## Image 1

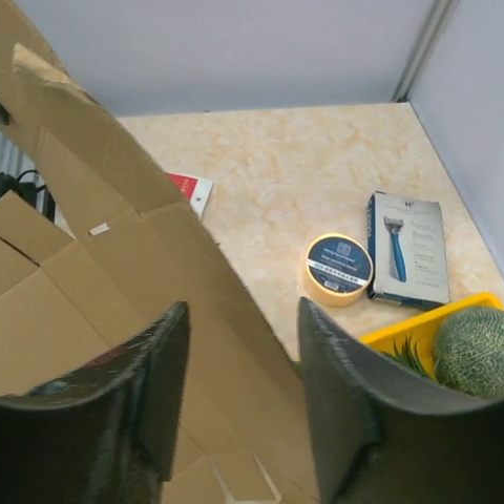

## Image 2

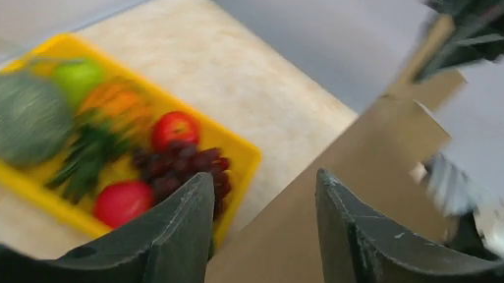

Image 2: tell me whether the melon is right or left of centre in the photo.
left
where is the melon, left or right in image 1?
right
